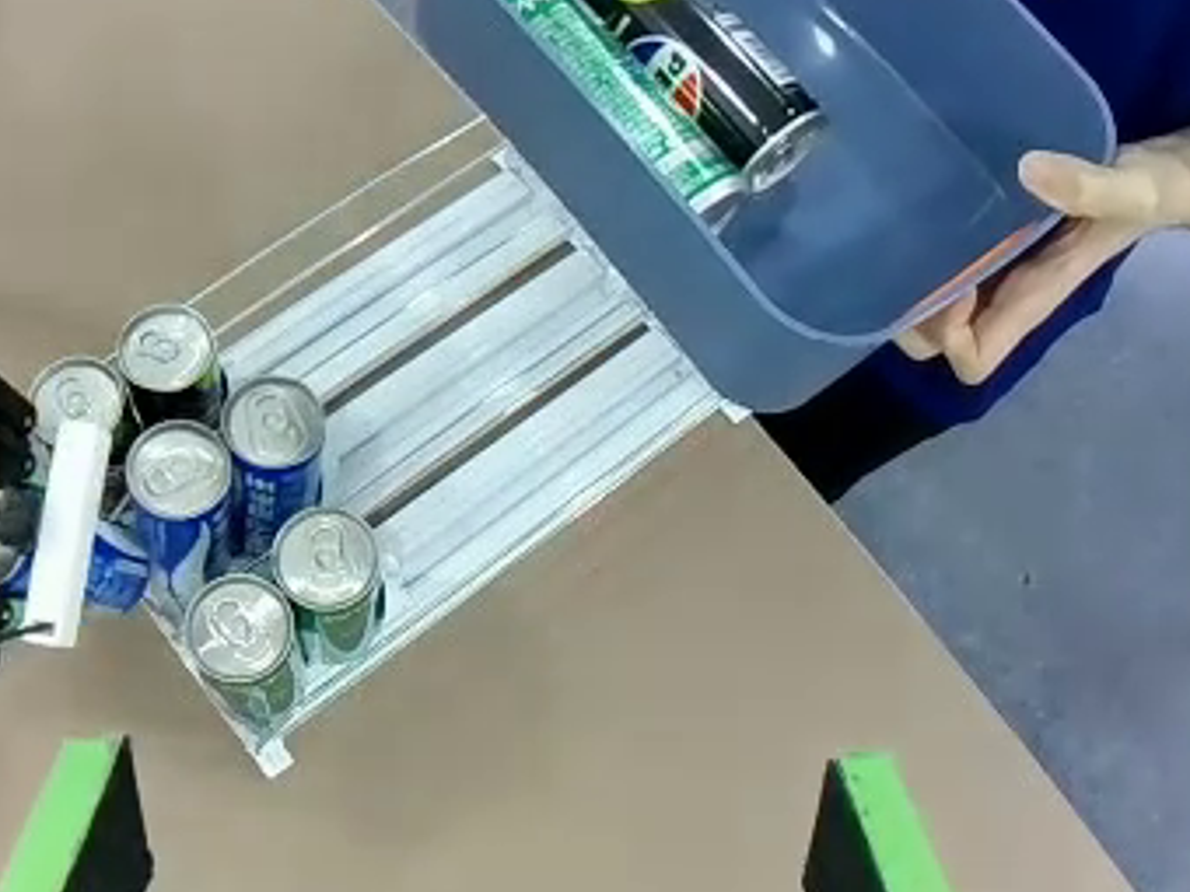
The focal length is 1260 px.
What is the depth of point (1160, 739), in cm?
166.4
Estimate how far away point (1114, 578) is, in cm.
175.1
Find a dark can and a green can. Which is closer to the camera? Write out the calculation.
Dark can: pixel (694, 47), depth ≈ 52.4 cm
Green can: pixel (330, 550), depth ≈ 59.3 cm
Compare the depths: 52.4 < 59.3
Closer: dark can
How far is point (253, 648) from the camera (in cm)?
57.4
